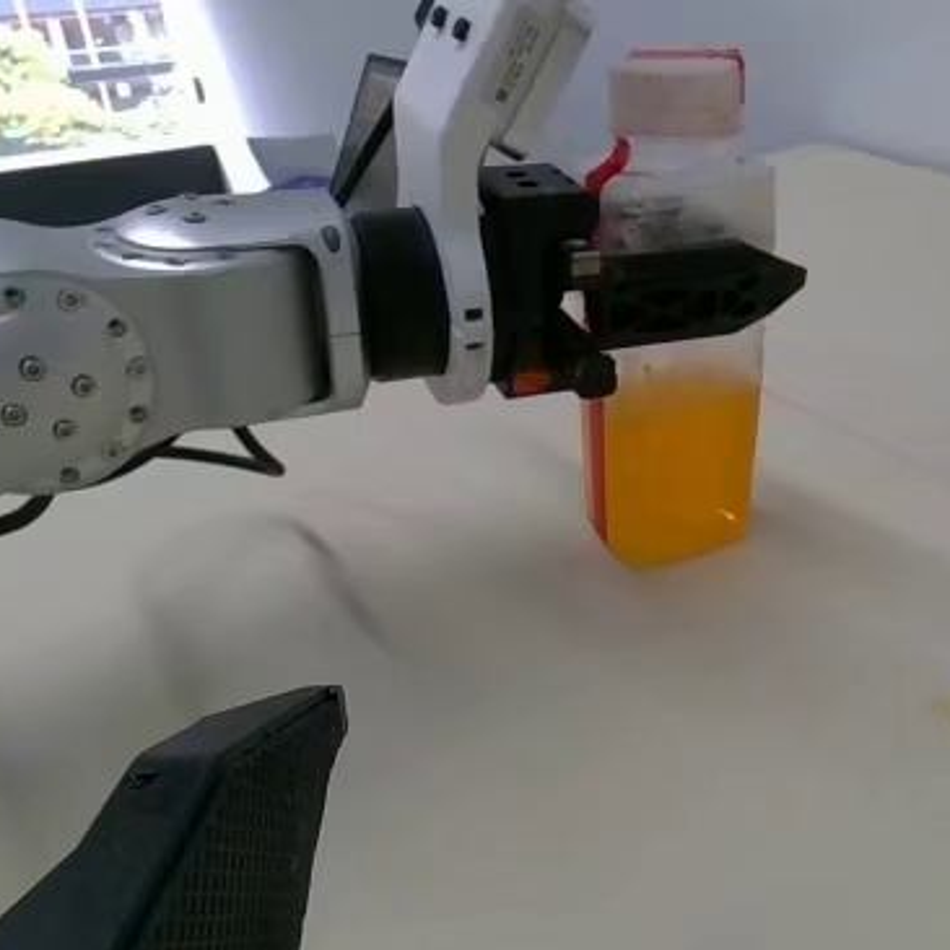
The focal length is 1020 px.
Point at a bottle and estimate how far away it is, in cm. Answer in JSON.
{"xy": [670, 439], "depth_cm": 33.8}
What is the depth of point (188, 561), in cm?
39.5
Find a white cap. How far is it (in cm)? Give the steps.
Pixel: (670, 92)
Endpoints: (611, 93), (743, 93)
Size in the image = 743 - 611 = 132 px
True size ≈ 3.7 cm
Distance from the camera = focal length × true size / size in the image = 1020 × 3.7 / 132 = 28.6 cm
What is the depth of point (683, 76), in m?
0.273
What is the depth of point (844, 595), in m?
0.353
